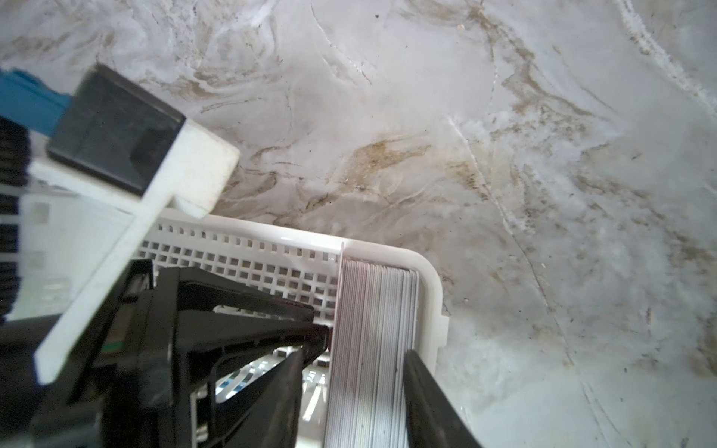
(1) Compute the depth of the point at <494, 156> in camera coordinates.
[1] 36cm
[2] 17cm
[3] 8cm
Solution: [2]
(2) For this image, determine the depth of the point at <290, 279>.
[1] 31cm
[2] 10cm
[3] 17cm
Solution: [3]
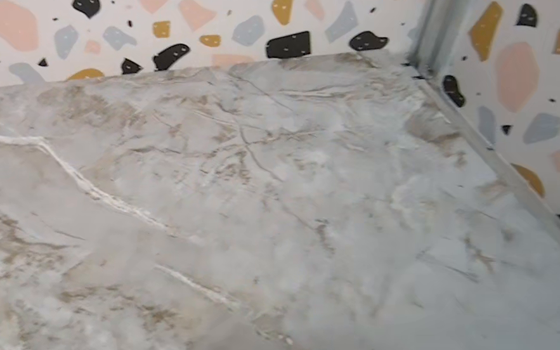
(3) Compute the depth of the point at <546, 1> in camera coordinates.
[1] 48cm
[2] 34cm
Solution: [1]
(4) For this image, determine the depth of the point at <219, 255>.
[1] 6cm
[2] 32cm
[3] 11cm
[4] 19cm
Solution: [2]
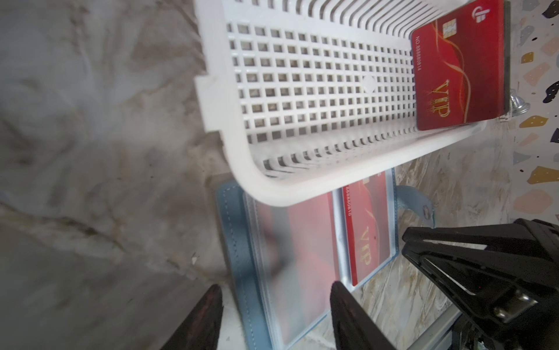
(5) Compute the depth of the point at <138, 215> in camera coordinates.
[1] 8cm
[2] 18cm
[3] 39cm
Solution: [1]
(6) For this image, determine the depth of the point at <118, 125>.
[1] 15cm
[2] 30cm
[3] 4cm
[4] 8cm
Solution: [4]
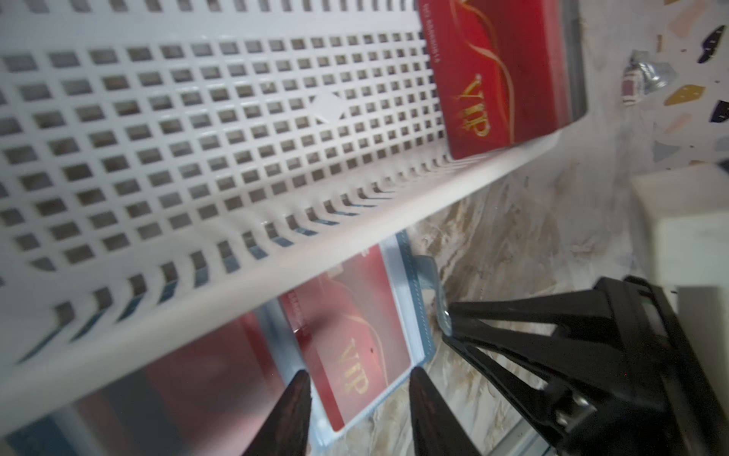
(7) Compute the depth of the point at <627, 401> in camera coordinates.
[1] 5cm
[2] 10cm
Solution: [2]
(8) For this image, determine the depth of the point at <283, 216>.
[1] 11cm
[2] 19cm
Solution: [1]
